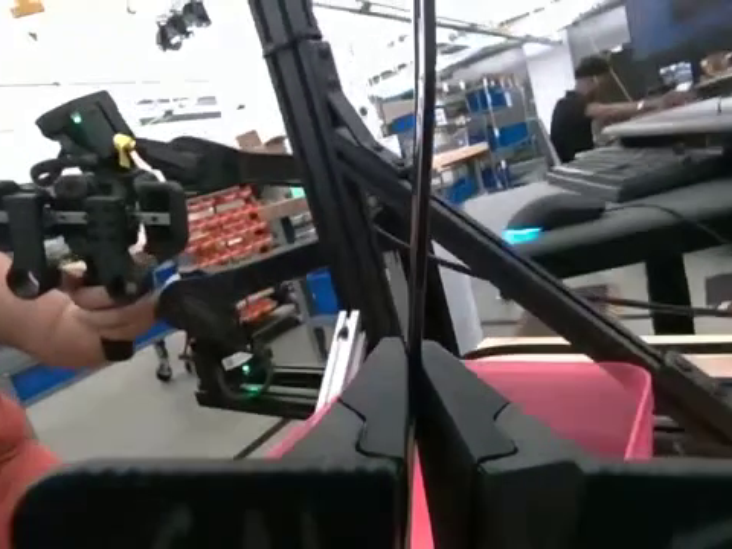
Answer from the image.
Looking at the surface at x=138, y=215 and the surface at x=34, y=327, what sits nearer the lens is the surface at x=138, y=215.
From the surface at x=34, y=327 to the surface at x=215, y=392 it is 0.247 meters.
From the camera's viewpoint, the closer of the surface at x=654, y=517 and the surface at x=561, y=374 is the surface at x=654, y=517.
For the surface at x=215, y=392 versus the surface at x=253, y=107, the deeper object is the surface at x=253, y=107.
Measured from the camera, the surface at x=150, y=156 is 0.480 meters away.
